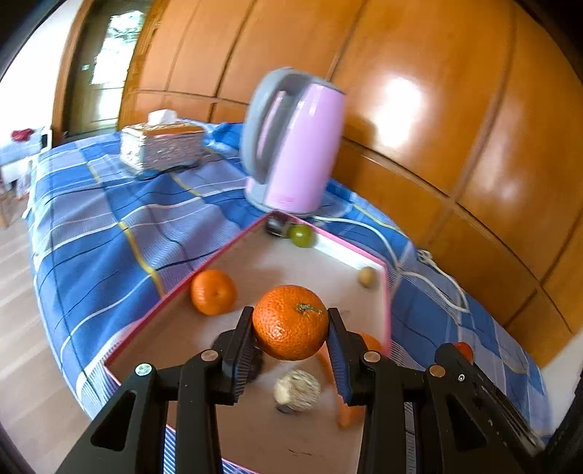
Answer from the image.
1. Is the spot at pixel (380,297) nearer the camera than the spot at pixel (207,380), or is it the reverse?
the spot at pixel (207,380)
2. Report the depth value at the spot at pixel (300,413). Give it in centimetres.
14.0 cm
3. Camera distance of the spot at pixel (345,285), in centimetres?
28.7 cm
